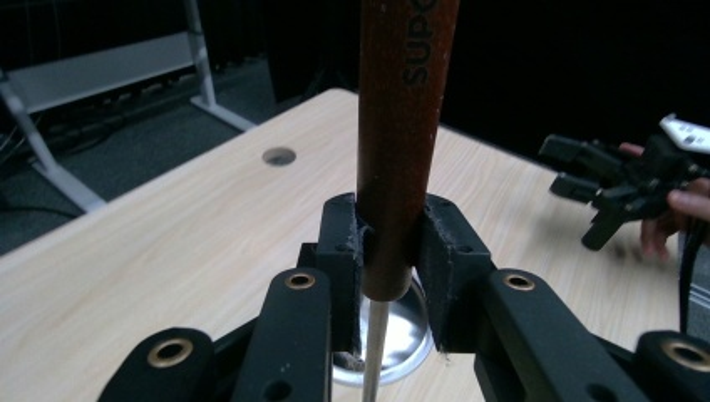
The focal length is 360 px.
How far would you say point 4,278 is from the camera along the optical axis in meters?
0.354

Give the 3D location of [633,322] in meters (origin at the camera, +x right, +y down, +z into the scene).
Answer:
(0.294, 0.128, 0.380)

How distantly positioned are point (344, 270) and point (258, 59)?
2.876 metres

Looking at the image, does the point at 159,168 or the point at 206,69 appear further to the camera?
the point at 206,69

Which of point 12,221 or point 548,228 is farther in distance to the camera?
point 12,221

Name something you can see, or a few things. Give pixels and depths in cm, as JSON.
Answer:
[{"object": "handle", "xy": [402, 126], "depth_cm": 7.9}]

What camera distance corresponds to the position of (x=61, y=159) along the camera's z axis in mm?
1611

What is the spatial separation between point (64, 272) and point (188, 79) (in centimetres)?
223.9

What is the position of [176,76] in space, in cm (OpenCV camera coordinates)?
(-111.8, -78.3, 226.2)

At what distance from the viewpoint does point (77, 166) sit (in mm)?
1590

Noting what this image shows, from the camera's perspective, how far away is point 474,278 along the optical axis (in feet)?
0.248

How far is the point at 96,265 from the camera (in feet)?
1.240

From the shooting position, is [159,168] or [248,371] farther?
[159,168]

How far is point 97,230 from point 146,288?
0.379 ft

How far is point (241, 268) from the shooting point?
1.263 feet

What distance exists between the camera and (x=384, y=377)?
1.016 feet

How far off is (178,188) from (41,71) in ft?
4.736

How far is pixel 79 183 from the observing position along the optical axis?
56.22 inches
